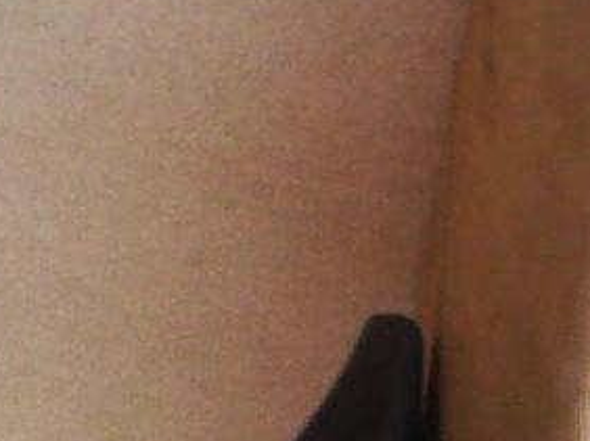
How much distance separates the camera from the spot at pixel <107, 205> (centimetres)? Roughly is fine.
17
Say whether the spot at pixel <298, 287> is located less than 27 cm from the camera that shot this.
Yes.
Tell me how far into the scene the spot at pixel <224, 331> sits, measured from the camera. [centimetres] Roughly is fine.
18
